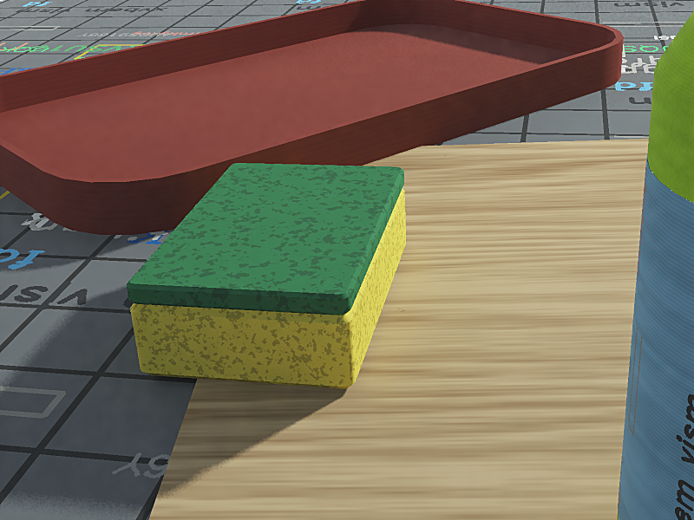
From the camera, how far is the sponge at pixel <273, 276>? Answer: 0.258 metres
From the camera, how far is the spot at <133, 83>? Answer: 0.542 metres
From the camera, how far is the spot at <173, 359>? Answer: 0.266 metres
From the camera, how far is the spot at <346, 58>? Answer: 0.567 metres
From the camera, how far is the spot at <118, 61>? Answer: 0.536 metres
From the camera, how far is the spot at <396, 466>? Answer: 0.230 metres
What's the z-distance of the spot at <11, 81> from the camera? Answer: 0.503 metres
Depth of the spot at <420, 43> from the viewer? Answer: 0.590 metres
